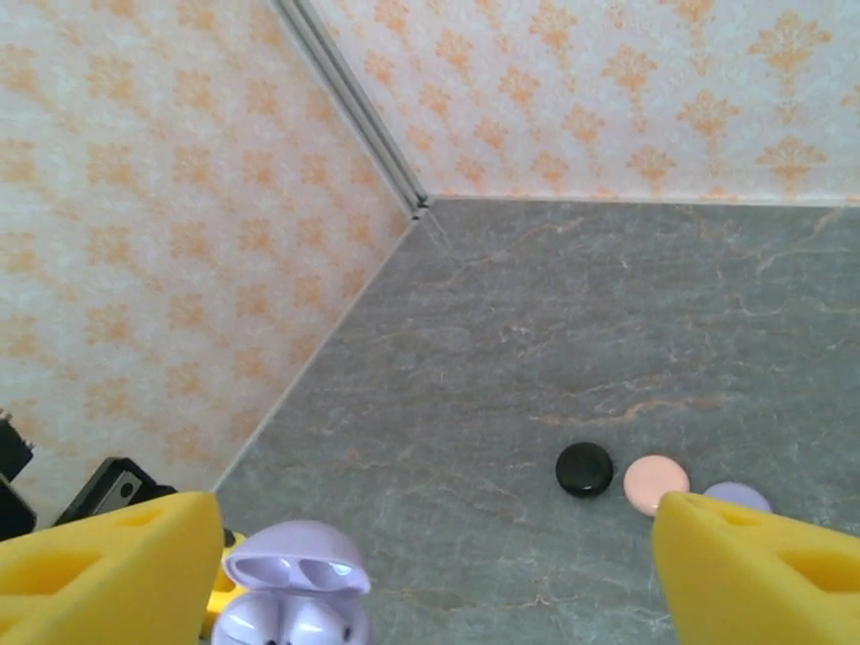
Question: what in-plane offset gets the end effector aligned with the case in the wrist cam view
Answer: Relative to where the gripper currently aims, the case lies 1.6in left and 2.6in down.

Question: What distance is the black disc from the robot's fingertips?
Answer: The straight-line distance between the gripper tips and the black disc is 15.4in.

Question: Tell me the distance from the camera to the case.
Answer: The case appears at a camera distance of 6.3in.

